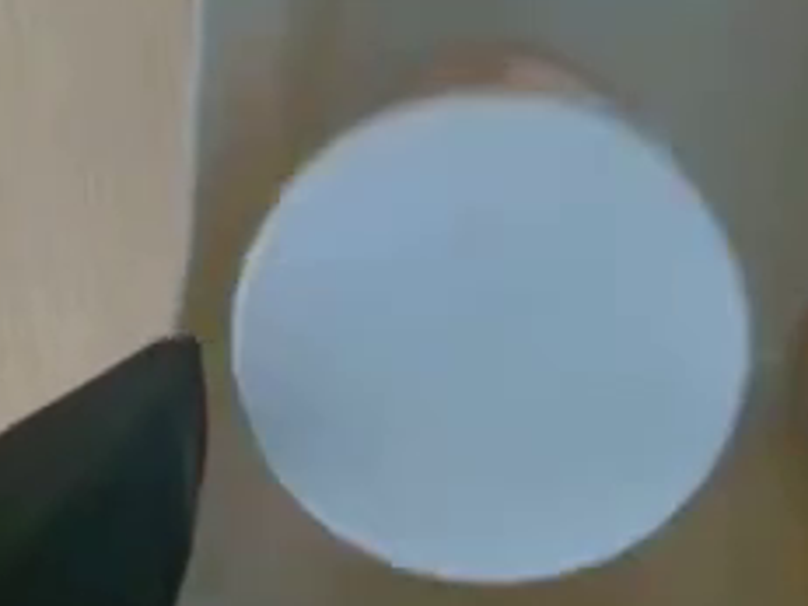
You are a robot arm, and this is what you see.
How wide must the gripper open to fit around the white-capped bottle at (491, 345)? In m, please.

0.042 m

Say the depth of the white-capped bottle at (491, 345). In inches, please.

3.6 in

